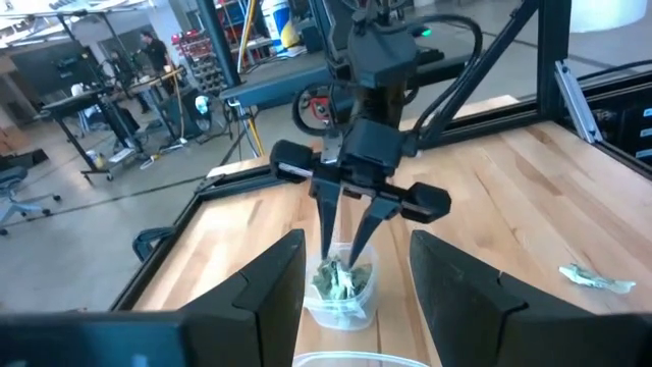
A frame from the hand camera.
Find how much the smaller container seen at column 347, row 315 is above or below the end effector axis, per the wrist camera. No need to be exact. Tell me briefly. Approximately 7 in down.
What distance separates the smaller container seen at column 347, row 315 from the camera? No need to be exact. Tell me briefly. Roughly 13 in.
